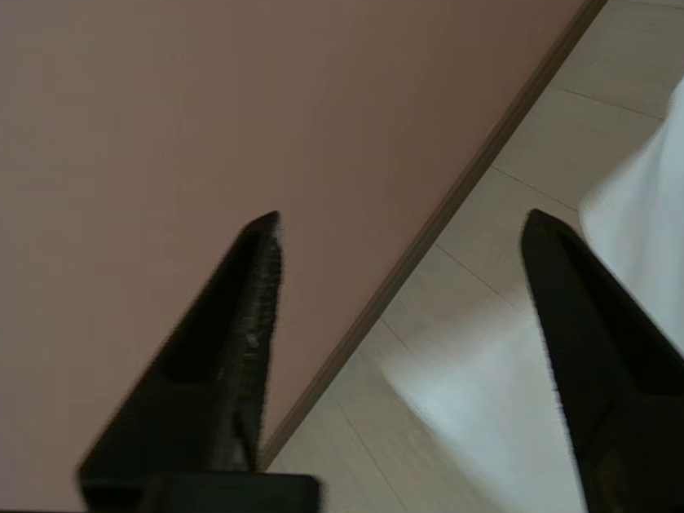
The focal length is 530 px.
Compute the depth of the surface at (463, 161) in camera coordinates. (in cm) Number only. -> 104.2
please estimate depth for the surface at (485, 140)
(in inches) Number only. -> 41.0
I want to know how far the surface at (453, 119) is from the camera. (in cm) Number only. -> 98.6
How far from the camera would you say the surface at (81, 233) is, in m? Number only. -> 0.774
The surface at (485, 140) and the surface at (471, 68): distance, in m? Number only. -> 0.152
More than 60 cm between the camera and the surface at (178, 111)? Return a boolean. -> true
